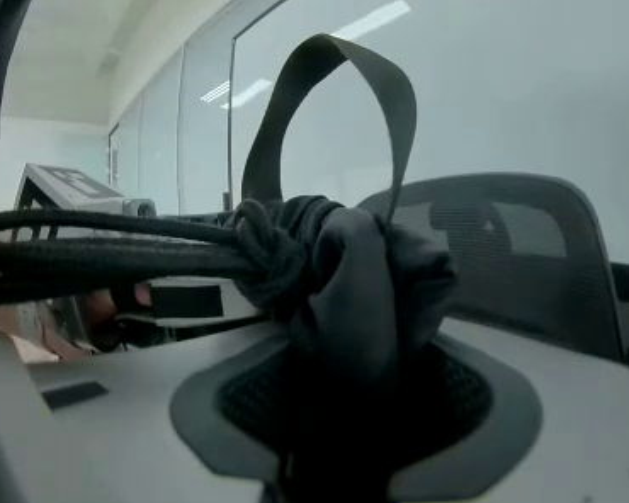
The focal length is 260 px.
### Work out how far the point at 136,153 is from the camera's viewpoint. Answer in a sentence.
Relative to the camera, the point at 136,153 sits at a depth of 2351 mm.

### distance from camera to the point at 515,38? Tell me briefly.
The point at 515,38 sits 232 mm from the camera.

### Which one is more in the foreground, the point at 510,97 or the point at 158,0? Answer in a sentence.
For the point at 510,97 versus the point at 158,0, closer to the camera is the point at 510,97.

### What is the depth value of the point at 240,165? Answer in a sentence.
Measured from the camera, the point at 240,165 is 784 mm away.

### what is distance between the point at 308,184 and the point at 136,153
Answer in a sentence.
Measured in 3D, the distance from the point at 308,184 to the point at 136,153 is 2675 mm.

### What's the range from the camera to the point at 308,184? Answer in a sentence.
The distance between the lens and the point at 308,184 is 603 mm.

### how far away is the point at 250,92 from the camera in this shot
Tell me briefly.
The scene depth at the point at 250,92 is 694 mm.

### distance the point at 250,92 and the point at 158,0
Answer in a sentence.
The segment joining the point at 250,92 and the point at 158,0 has a length of 2825 mm.

